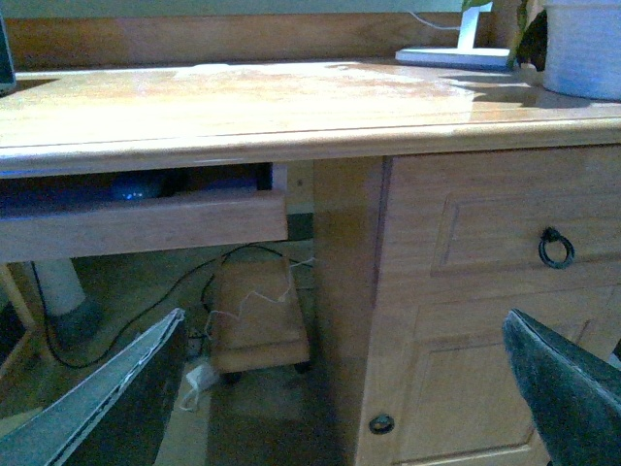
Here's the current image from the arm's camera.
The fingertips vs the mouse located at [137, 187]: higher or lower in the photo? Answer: lower
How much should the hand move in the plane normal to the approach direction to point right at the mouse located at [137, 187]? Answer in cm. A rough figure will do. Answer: left by 16 cm / down by 6 cm
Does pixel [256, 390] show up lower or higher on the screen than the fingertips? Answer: lower
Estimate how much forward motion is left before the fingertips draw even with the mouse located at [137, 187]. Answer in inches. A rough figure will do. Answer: about 9 in
